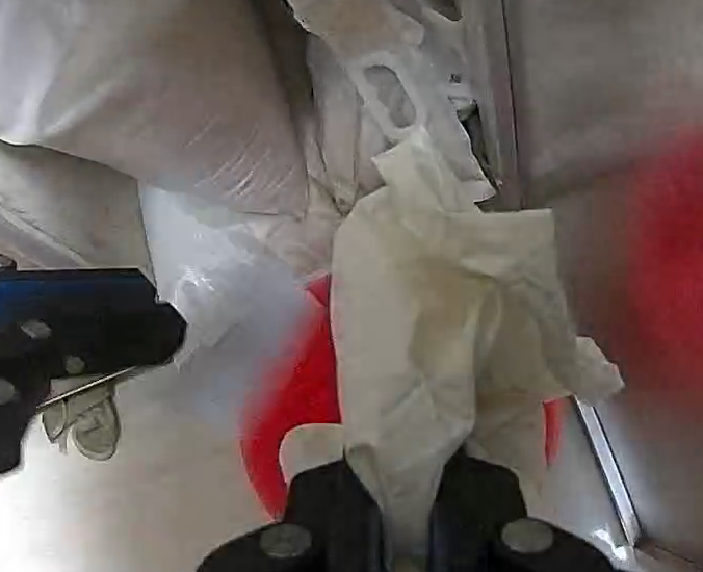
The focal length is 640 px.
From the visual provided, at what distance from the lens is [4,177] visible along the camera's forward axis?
371 millimetres

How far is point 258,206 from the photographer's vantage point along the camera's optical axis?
0.479m

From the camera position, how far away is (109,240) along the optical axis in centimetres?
49.8

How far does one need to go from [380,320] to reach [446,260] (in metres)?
0.017

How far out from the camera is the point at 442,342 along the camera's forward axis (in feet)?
0.365

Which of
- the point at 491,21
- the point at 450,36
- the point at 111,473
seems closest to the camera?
the point at 491,21

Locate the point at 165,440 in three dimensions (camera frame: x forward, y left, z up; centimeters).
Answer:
(69.9, 21.3, -17.7)

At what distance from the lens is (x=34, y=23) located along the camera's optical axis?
0.790 feet

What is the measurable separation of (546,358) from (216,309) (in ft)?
1.376

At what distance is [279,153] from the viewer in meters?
0.459

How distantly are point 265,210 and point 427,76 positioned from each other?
0.169 metres

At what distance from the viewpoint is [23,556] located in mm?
692

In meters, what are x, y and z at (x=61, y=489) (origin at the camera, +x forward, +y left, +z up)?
(0.709, 0.360, -0.253)

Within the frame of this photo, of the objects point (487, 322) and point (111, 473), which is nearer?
point (487, 322)

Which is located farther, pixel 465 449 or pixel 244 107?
pixel 244 107

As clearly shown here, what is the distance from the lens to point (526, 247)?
0.116 meters

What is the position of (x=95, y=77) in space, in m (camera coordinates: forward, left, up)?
(0.301, 0.134, 0.106)

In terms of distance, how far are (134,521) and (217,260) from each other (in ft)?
1.188

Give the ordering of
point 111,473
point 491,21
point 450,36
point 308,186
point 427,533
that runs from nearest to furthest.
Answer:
point 427,533
point 491,21
point 450,36
point 308,186
point 111,473

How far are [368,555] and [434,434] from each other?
0.088ft

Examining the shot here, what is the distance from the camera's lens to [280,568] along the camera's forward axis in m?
0.076

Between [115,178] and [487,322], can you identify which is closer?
[487,322]

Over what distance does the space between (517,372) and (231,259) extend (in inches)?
16.35
